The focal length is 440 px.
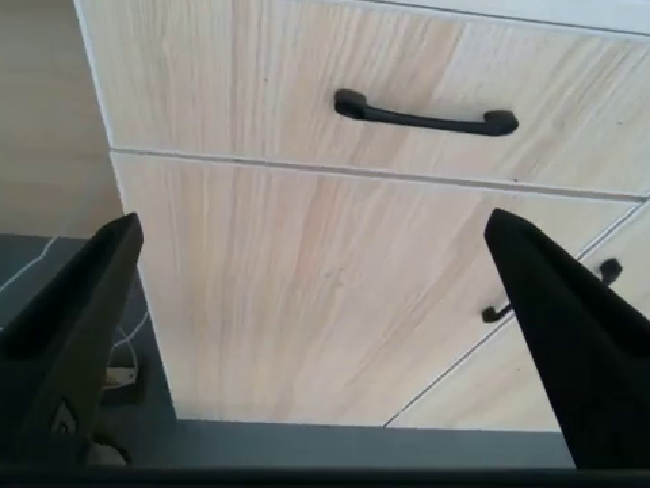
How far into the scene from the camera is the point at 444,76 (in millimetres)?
322

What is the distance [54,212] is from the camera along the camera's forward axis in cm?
101.6

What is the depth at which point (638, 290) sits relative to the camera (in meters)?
0.585

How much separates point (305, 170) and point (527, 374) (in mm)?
599

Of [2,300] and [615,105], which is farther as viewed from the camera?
[2,300]

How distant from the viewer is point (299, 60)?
29.4 centimetres

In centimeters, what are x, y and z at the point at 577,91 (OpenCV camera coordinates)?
(18.8, -11.4, 35.0)

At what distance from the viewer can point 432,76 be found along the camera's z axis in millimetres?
321

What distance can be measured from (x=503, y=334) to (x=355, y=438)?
498 mm

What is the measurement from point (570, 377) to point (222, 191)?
0.345m

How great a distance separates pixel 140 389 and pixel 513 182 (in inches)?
35.14

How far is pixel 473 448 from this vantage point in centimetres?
103.1

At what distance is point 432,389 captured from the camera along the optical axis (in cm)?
84.1

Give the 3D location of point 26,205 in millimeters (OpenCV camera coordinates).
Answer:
(-703, -91, 992)

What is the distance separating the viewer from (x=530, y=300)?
108 mm

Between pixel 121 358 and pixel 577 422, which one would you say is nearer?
pixel 577 422

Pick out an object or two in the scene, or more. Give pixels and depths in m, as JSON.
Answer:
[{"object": "drawer fronts", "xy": [397, 204], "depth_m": 0.430}]

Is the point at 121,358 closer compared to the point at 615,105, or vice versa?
the point at 615,105
